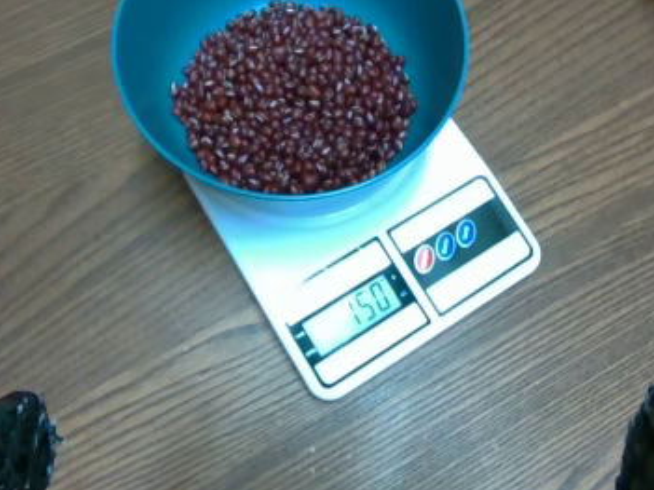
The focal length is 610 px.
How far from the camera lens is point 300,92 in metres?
0.324

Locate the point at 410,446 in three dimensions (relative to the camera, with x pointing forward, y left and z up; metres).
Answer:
(0.327, -0.045, -0.107)

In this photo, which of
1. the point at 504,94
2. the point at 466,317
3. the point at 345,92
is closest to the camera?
the point at 345,92

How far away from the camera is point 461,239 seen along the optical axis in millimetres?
341

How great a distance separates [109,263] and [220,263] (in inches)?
2.52

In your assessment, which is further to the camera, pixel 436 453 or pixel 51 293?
pixel 51 293

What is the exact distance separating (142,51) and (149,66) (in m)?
0.010

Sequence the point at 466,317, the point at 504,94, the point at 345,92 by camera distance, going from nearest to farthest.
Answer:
the point at 345,92, the point at 466,317, the point at 504,94

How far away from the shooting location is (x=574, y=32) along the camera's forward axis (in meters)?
0.403

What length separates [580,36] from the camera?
40.2cm

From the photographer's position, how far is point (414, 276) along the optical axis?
0.335m

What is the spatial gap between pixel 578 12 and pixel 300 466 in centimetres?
34.7

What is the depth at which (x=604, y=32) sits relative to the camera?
0.403 metres

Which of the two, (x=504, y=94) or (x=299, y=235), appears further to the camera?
(x=504, y=94)

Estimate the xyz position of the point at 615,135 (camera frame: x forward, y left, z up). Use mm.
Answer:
(381, -187, 71)

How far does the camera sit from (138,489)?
321 mm

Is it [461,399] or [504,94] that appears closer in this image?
[461,399]

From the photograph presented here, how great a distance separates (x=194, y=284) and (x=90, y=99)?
14.1 centimetres

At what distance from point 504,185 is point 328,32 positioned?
0.141 m

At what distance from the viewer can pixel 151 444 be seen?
1.071ft

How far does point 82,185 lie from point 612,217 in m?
0.323

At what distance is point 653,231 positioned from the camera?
0.362 metres

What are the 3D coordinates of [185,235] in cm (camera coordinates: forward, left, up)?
(35.9, 8.3, 0.6)
